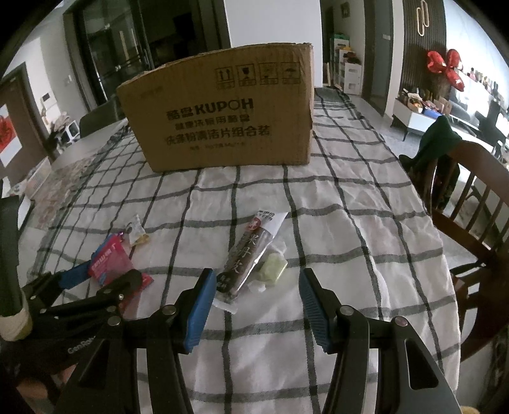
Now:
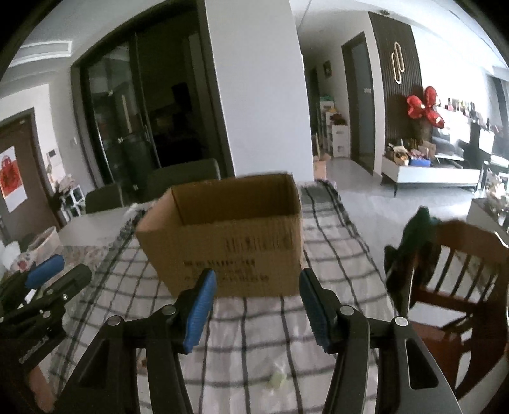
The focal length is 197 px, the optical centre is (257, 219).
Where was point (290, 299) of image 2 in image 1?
[296, 169]
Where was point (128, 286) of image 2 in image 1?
[109, 178]
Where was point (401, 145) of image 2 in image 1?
[416, 93]
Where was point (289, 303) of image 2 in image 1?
[293, 173]
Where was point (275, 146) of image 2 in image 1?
hidden
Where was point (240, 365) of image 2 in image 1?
[227, 243]
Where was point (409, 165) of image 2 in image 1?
[423, 113]
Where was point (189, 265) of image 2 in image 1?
[173, 119]
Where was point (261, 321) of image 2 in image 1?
[258, 190]
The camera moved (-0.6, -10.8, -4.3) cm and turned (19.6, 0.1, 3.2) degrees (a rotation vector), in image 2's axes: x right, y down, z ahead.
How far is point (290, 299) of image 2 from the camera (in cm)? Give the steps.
In image 1: (296, 169)
Lens distortion: too large to triangulate
Depth: about 28.9 cm
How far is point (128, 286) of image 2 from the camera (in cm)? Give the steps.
In image 1: (109, 178)
Lens distortion: too large to triangulate
Depth: about 34.7 cm
